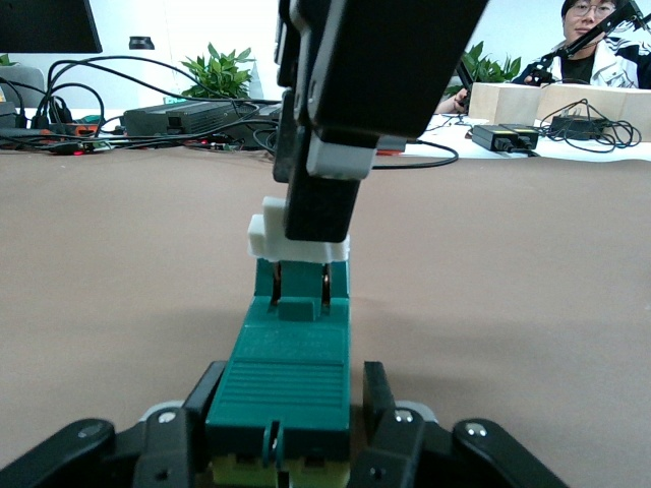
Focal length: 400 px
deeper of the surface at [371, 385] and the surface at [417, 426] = surface at [371, 385]
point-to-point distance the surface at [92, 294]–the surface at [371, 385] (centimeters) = 19
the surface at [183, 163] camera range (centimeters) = 55
